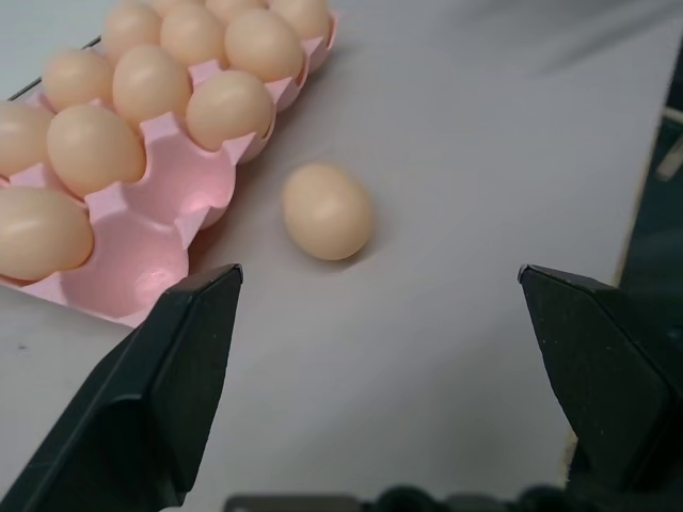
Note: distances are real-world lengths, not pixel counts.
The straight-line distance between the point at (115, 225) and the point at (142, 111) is 6 centimetres.
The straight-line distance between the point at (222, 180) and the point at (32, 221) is 8 centimetres.
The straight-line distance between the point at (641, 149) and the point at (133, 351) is 25 centimetres.
